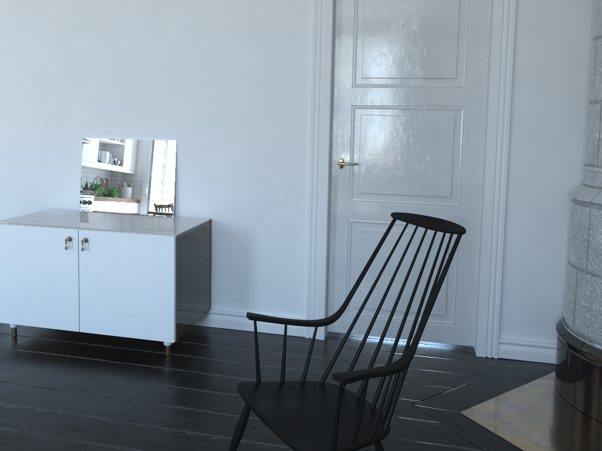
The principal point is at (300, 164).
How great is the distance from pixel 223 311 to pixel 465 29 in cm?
235

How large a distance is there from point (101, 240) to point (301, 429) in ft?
5.84

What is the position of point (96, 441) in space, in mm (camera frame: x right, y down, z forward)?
(-875, 1186, 2210)

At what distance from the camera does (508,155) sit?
298cm

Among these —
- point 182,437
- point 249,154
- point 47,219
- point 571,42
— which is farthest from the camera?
point 47,219

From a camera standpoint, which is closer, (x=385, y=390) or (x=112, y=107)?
(x=385, y=390)

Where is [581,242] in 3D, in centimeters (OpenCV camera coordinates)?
(138, 39, 254)

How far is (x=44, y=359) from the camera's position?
2952 mm

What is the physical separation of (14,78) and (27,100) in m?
0.18

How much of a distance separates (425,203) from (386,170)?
31 centimetres

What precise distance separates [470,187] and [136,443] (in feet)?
7.27

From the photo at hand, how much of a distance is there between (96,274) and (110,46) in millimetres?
1520

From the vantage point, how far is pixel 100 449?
2152 millimetres

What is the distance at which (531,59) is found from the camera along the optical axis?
9.67 feet

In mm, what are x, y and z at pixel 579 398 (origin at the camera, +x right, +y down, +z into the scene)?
(1356, 1142, 2516)

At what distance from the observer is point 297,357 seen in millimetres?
3030

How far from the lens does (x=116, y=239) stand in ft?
9.68

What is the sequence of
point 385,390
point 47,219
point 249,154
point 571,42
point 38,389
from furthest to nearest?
point 47,219, point 249,154, point 571,42, point 38,389, point 385,390

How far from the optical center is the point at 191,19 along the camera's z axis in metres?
3.35

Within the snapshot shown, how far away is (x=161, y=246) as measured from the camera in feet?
9.50

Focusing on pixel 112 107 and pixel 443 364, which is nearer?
pixel 443 364

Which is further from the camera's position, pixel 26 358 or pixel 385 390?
pixel 26 358

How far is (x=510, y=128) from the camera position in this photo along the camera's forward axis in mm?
2997
